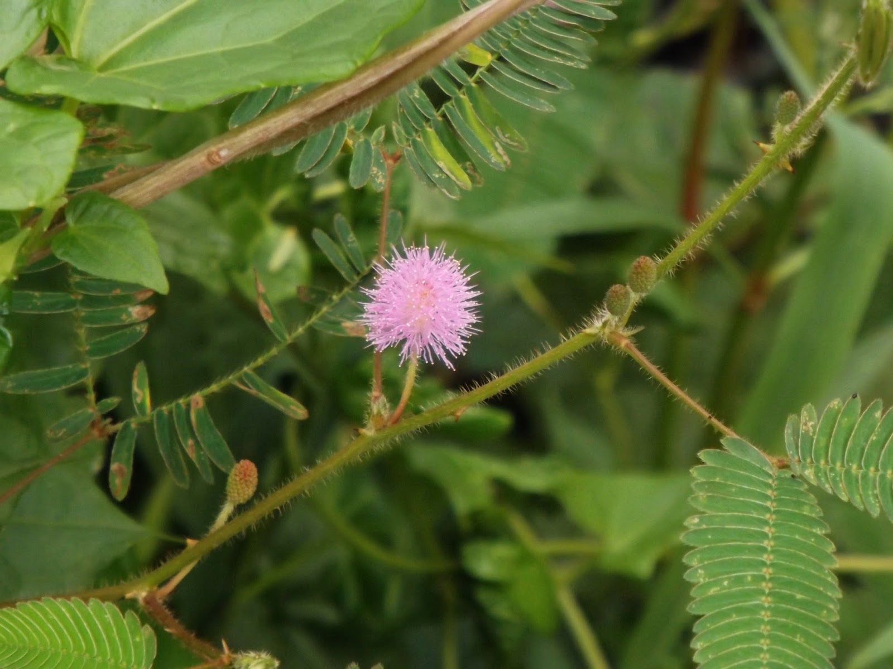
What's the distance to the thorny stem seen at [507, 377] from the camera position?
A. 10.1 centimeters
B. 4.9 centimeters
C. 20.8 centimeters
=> C
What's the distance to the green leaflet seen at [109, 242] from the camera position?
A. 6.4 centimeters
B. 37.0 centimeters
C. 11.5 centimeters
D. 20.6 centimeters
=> D
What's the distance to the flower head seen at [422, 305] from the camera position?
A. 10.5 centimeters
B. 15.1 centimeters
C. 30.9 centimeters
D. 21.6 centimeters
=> D
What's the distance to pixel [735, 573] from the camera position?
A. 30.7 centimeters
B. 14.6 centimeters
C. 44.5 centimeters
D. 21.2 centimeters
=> D
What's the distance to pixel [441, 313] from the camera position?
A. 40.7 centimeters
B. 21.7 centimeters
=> B
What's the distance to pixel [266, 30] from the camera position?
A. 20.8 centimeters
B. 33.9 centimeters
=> A
